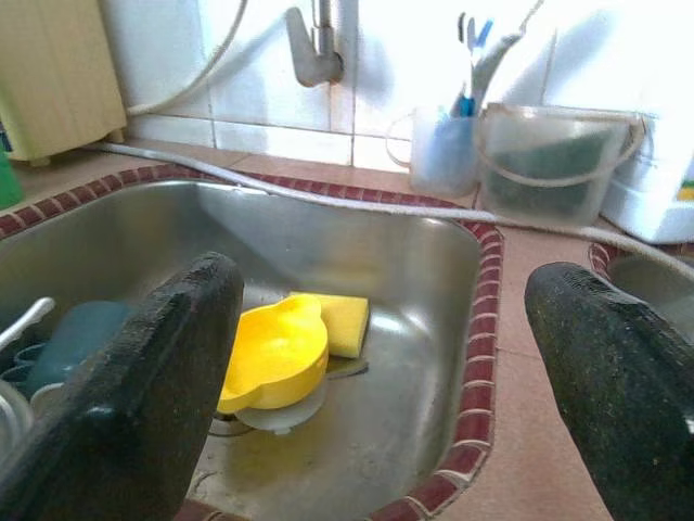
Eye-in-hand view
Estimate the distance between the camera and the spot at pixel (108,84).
0.540 m

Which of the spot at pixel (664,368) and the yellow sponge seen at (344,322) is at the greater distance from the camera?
the yellow sponge seen at (344,322)

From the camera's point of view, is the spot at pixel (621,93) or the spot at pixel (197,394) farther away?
the spot at pixel (621,93)

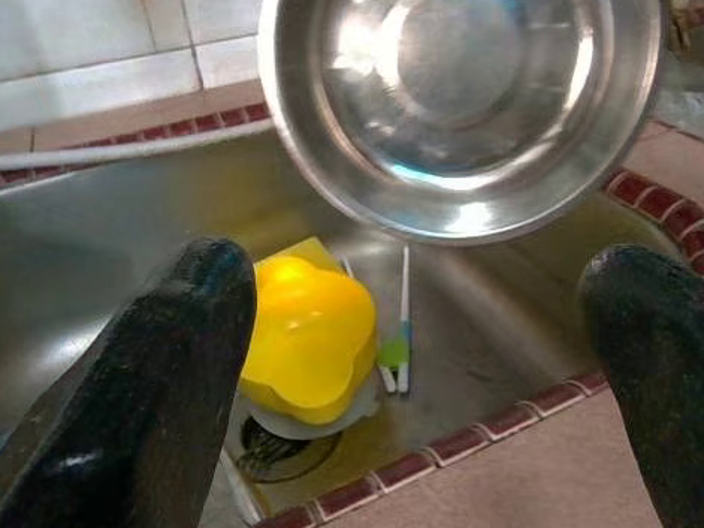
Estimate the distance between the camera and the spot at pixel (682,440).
0.073 m

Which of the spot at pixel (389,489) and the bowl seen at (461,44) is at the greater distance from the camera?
the bowl seen at (461,44)

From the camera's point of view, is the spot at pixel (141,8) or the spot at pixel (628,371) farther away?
the spot at pixel (141,8)

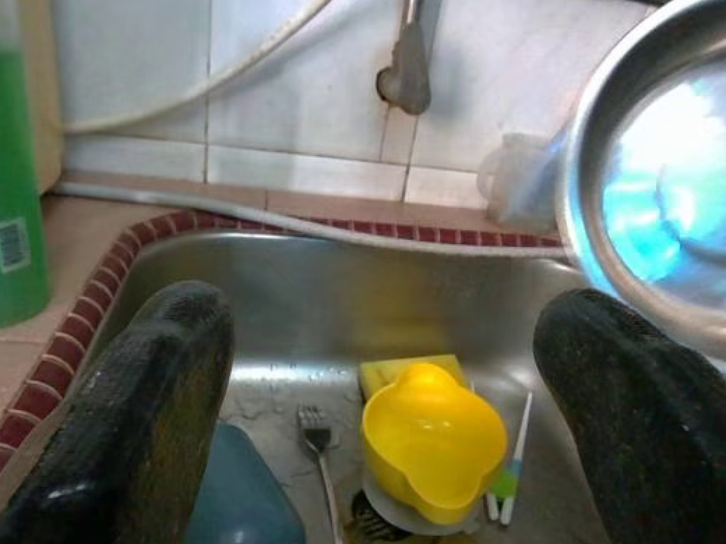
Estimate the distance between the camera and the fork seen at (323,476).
0.437 m

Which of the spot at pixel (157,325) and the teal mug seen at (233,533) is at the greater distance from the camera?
the teal mug seen at (233,533)

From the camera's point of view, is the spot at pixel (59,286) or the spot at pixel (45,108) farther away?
the spot at pixel (45,108)

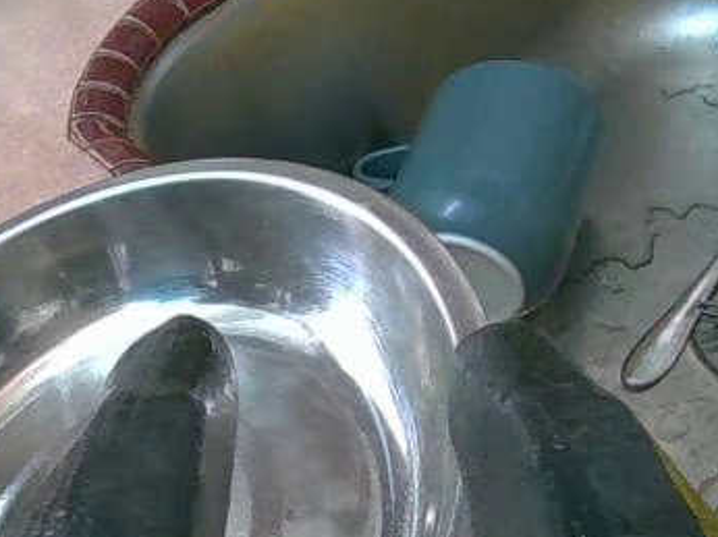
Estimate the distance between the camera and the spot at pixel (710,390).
0.330 m

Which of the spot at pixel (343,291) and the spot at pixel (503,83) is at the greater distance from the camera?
the spot at pixel (503,83)

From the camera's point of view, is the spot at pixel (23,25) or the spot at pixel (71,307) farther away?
the spot at pixel (23,25)

